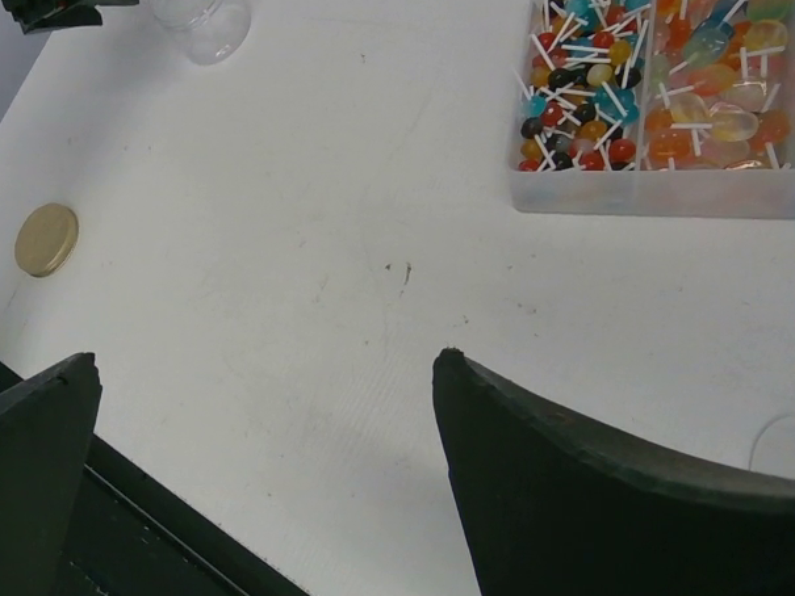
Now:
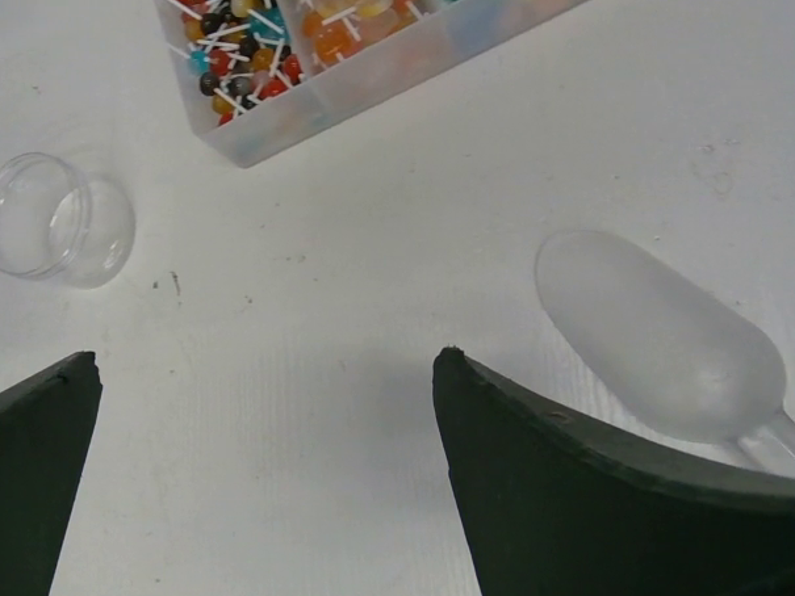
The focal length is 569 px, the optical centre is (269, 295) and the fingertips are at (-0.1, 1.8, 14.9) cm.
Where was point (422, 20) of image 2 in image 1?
[779, 170]
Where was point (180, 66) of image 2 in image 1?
[518, 101]
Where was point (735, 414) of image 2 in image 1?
out of view
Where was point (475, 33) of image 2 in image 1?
out of view
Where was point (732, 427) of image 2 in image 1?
out of view
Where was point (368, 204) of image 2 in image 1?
[620, 297]
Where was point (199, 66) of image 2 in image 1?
[532, 109]
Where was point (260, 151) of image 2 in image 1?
[544, 205]
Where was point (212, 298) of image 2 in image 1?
[432, 302]
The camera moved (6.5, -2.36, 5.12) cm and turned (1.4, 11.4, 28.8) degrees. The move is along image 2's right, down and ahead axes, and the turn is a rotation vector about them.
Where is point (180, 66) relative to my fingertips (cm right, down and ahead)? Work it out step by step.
In image 1: (518, 101)
Lens distortion: small
With the camera's turn undone = (518, 101) rotated by (-1.4, -11.4, -28.8) degrees = (284, 61)
Shift in x = 284 - 180 = 104 px
Pixels from centre = 284 - 269 = 15 px
Depth = (focal length * move right - pixels from centre * move ahead) / shift = (569 * 6.5 - 15 * 5.12) / 104 = (3698.5 - 76.8) / 104 = 3621.7 / 104 = 34.8 cm
Right of the camera = (x - centre x) * depth / focal length = (180 - 269) * 34.8 / 569 = -5.4 cm
Down from the camera = (y - centre y) * depth / focal length = (66 - 295) * 34.8 / 569 = -14.0 cm
Offset = (right, down, depth) - fingertips = (-5.4, -14.0, 34.8) - (-0.1, 1.8, 14.9) = (-5.3, -15.8, 19.9) cm
Would closing now pinch that exact spot? no
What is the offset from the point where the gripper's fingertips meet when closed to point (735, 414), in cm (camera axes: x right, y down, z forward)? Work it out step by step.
In image 1: out of view, so can't triangulate
Depth ≈ 24.3 cm
Right of the camera ≈ 20.2 cm
Down from the camera ≈ 5.1 cm
Offset = (right, down, depth) - fingertips = (20.2, 5.1, 24.3) - (-0.1, 1.8, 14.9) = (20.3, 3.3, 9.4) cm
Would closing now pinch that exact spot? no
